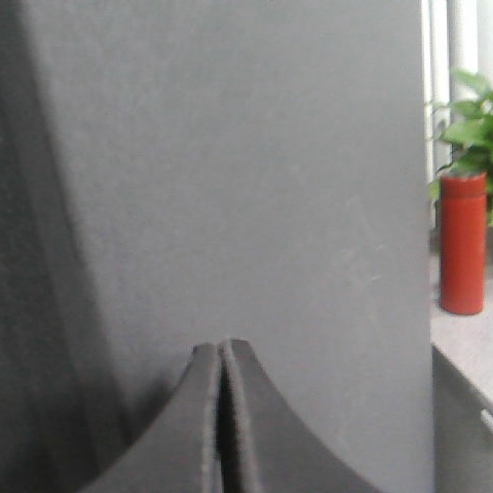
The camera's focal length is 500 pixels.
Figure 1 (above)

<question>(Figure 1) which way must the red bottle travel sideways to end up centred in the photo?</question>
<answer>Left</answer>
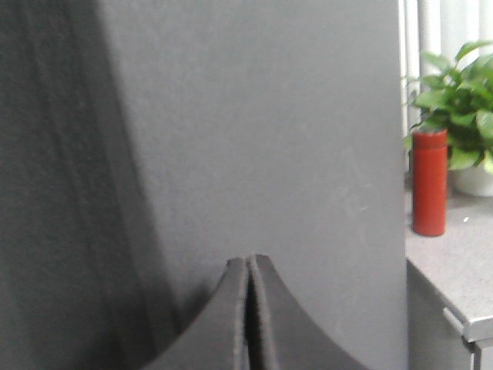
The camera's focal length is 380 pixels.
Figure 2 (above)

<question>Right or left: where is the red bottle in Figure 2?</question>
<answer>Right</answer>
